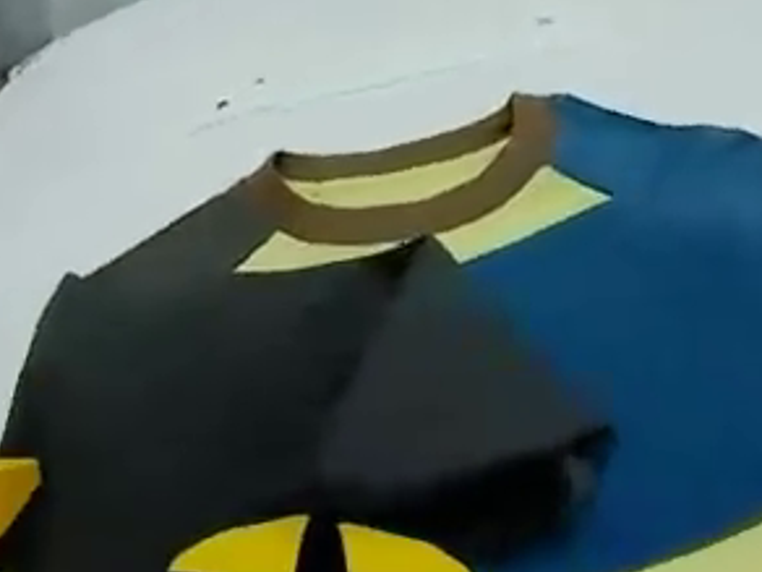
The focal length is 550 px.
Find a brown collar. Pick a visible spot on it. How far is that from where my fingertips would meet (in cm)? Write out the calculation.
Where the fingertips would meet: at (355, 497), depth ≈ 12.8 cm
Brown collar: at (525, 126), depth ≈ 22.2 cm
Forward = object depth - fingertip depth = 22.2 - 12.8 = 9.4 cm
Right of the fingertips ≈ 8.3 cm
Down from the fingertips ≈ -11.9 cm
Straight-line distance = √(forward² + right² + down²) = √(9.4² + 8.3² + (-11.9)²) = 17.3 cm
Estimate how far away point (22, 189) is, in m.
0.40
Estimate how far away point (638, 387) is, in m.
0.13
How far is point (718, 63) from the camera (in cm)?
23.2
